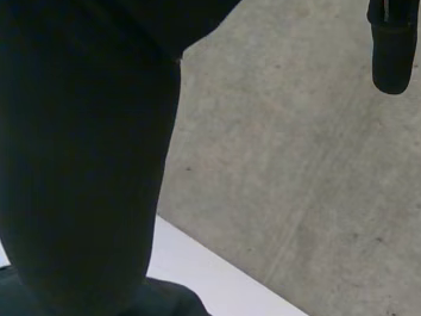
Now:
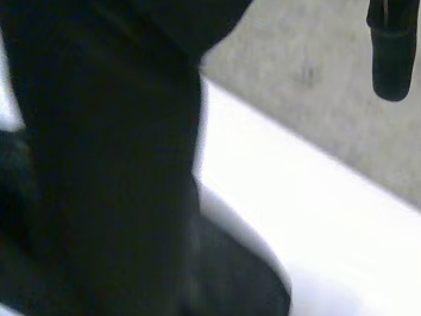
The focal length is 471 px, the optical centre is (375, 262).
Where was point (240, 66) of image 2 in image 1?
[338, 307]
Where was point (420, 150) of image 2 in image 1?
out of view
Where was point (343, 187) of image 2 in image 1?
out of view
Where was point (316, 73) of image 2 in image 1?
[398, 315]
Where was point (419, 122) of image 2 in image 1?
out of view
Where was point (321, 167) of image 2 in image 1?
out of view
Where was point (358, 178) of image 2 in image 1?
out of view
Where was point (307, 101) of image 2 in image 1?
out of view
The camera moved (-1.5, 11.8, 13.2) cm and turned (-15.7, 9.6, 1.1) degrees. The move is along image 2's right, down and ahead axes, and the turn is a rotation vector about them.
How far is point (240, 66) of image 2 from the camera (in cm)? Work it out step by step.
Same point in image 1: (338, 307)
Lens distortion: small
With the camera's turn undone = (338, 307) rotated by (15.7, -9.6, -1.1) degrees = (255, 178)
Parallax in y = 178 − 66 = 112 px
Pixels from centre = 178 − 262 = -84 px
Depth = (focal length × move down − pixels from centre × move ahead) ÷ parallax = (471 × 11.8 − (-84) × 13.2) ÷ 112 = (5557.8 − (-1108.8)) ÷ 112 = 6666.6 ÷ 112 = 59.5 cm
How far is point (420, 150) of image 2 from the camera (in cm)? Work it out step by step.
Same point in image 1: out of view, so can't triangulate
Depth ≈ 61.2 cm
